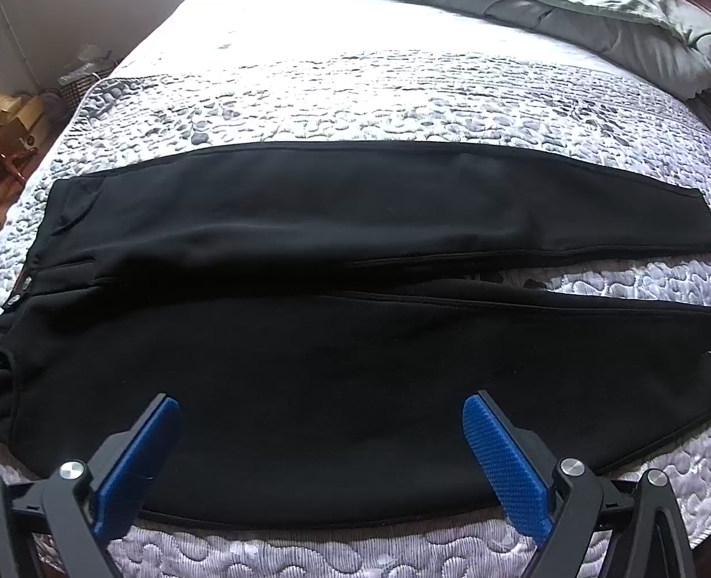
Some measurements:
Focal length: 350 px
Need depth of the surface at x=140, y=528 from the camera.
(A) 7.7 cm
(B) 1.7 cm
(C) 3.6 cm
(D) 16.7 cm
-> (D)
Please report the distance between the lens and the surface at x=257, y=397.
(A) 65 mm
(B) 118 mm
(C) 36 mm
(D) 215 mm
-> (D)
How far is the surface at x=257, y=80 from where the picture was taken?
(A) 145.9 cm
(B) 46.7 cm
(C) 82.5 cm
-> (B)
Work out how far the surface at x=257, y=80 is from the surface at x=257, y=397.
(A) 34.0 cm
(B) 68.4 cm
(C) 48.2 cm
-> (C)
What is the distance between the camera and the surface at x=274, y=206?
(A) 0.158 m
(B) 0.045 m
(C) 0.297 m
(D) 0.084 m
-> (C)
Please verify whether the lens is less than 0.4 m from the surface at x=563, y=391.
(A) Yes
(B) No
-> (A)
